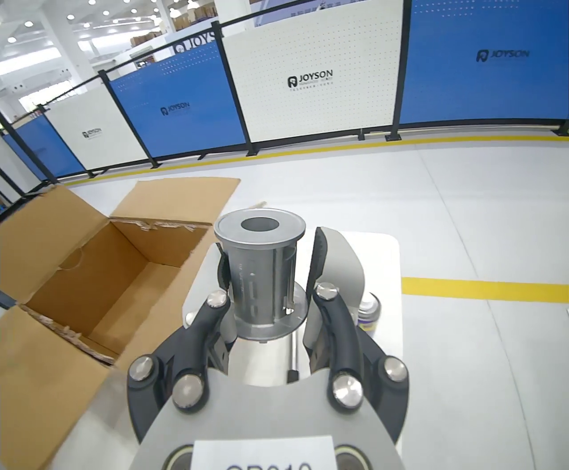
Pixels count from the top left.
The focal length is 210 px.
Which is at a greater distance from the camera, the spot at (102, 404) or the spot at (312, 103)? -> the spot at (312, 103)
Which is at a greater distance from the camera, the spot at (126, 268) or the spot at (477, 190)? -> the spot at (477, 190)
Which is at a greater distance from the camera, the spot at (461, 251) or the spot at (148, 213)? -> the spot at (461, 251)
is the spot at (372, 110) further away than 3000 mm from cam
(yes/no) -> no
